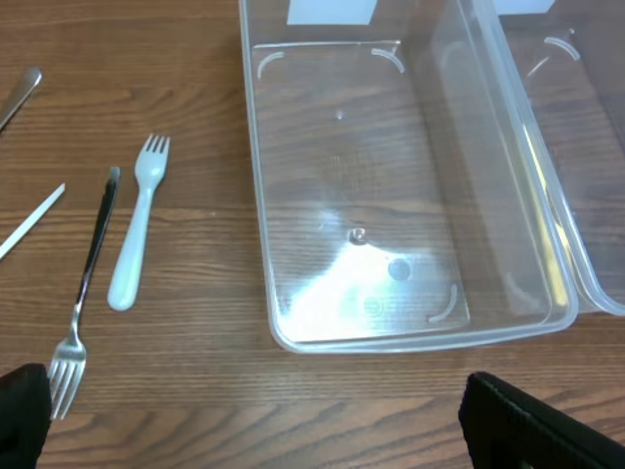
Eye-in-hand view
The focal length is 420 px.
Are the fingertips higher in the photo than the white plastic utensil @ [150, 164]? No
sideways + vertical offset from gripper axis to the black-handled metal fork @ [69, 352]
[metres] Left: 0.141m, down: 0.145m
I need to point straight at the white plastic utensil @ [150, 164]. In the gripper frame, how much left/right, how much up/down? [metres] Left: 0.092m, down: 0.033m
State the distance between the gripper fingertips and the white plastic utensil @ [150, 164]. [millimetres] 298mm
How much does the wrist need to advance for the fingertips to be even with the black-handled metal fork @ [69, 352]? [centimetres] 17.4cm
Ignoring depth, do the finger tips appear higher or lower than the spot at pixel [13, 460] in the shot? Higher
